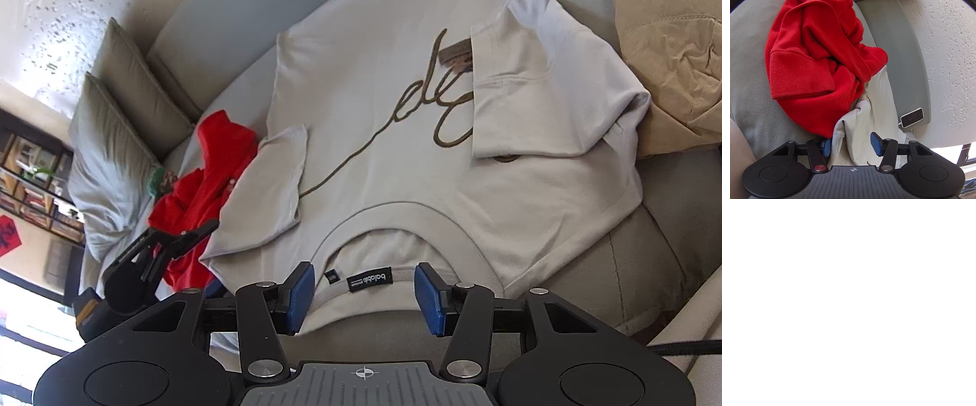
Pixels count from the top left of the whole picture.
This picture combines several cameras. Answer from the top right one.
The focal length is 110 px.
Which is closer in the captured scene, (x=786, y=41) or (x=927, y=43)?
(x=786, y=41)

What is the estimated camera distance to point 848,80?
15.6 cm

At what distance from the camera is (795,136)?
108mm

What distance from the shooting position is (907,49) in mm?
527

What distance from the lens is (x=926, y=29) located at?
0.500m

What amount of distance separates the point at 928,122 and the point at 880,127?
498 mm

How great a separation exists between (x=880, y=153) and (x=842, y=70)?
0.119 metres

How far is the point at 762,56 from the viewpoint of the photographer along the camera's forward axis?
7.8 cm

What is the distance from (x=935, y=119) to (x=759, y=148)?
3.176 ft

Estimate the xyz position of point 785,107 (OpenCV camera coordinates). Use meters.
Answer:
(-0.059, 0.000, 0.086)

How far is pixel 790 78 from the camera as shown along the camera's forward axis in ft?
0.283

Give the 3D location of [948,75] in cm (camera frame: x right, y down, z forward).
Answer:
(64.1, -21.5, 55.3)

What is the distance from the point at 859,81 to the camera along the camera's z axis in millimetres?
231

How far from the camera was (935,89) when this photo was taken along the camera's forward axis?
644 millimetres

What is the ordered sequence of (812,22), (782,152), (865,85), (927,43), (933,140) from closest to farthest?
(782,152), (812,22), (865,85), (927,43), (933,140)

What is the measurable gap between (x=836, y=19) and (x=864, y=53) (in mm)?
122

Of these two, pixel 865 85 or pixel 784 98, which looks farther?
pixel 865 85
